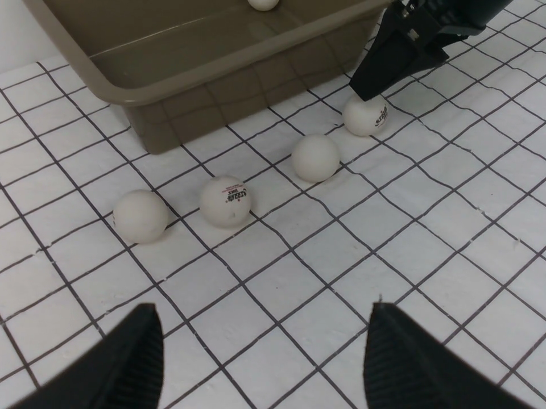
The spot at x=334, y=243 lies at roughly 15.4 inches from the camera.
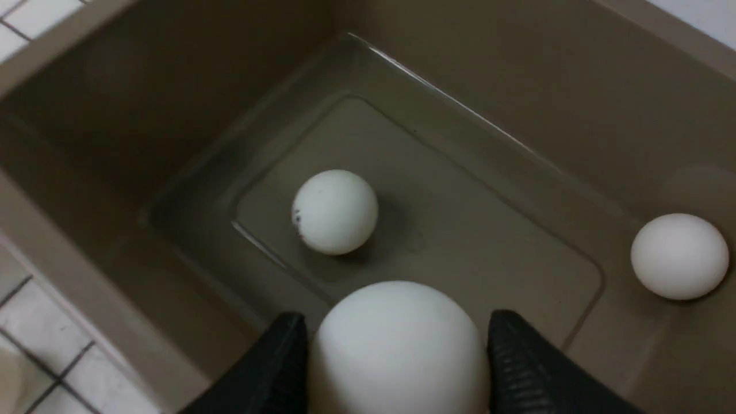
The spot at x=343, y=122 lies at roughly 12.5 inches from the camera.
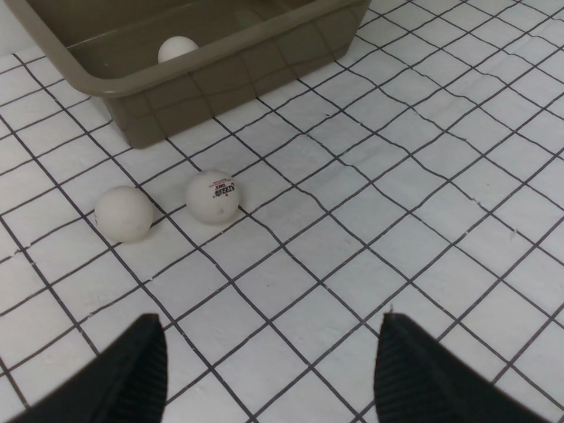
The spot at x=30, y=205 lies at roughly 15.5 inches from the camera.
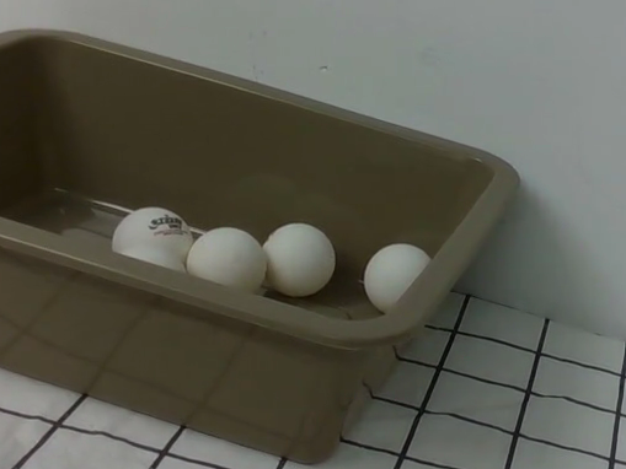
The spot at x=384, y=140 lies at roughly 24.4 inches from the camera.
